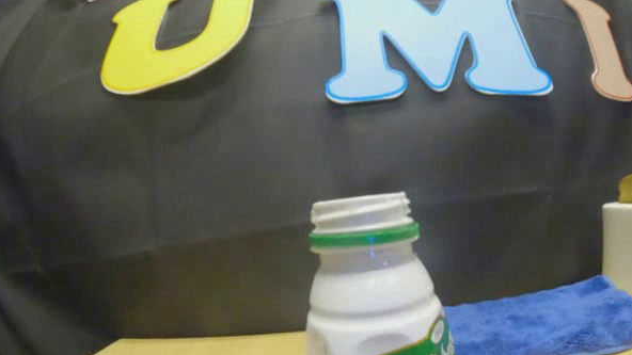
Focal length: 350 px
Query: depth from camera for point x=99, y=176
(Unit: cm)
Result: 54.5
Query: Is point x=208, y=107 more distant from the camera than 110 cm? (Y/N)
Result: N
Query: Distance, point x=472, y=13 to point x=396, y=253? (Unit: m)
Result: 0.637
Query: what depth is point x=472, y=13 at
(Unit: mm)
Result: 537
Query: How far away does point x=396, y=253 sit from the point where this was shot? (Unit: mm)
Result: 107
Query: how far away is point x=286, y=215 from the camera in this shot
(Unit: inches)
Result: 20.0
